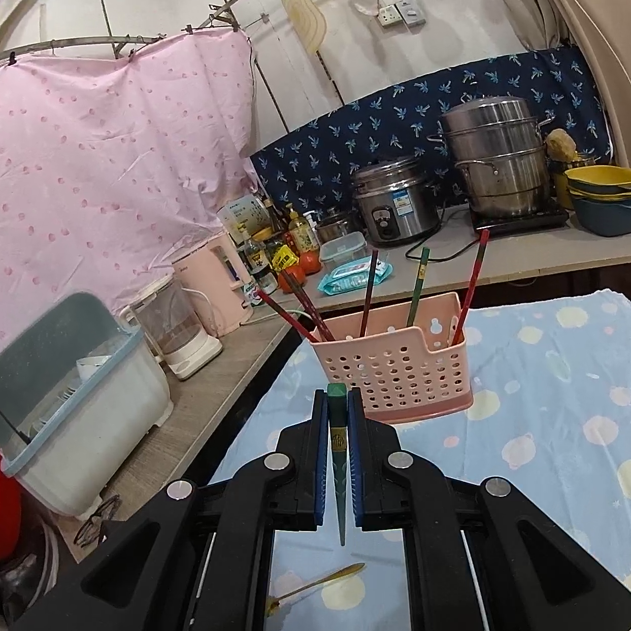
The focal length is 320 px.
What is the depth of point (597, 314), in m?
0.405
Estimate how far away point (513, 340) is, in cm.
45.1
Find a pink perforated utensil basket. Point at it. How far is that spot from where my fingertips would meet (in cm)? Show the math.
Where the fingertips would meet: at (340, 408), depth: about 12.9 cm
Pink perforated utensil basket: at (407, 373), depth: about 36.9 cm
Ahead = object depth - fingertip depth = 36.9 - 12.9 = 24.0 cm
Right of the fingertips: about 8.3 cm
Down from the fingertips: about 2.6 cm
Distance = sqrt(ahead^2 + right^2 + down^2) = sqrt(24.0^2 + 8.3^2 + 2.6^2) = 25.5 cm
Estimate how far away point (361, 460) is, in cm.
8.1
